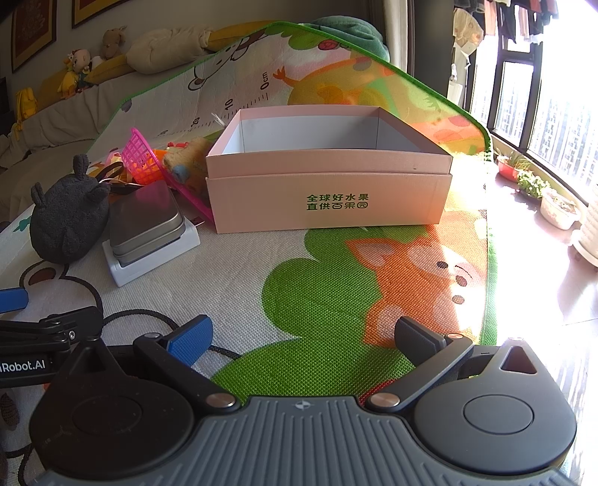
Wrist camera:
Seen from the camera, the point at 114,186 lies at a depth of 226 millimetres.
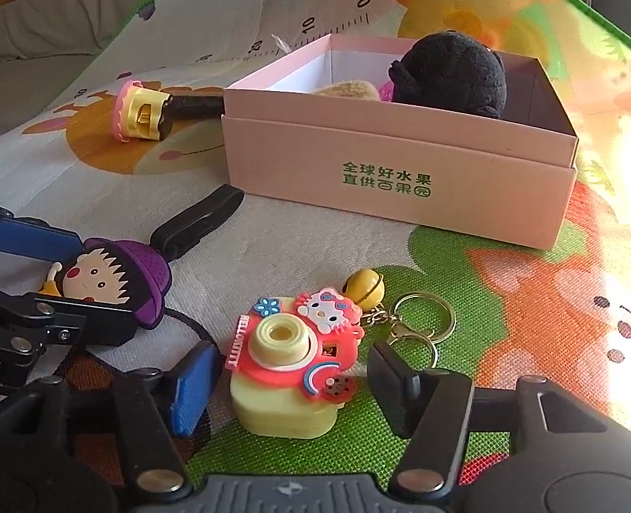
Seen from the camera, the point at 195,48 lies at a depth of 721 millimetres.
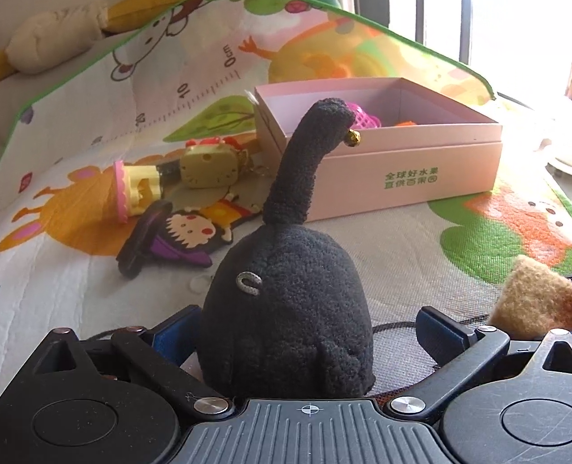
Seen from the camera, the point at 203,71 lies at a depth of 539 millimetres.
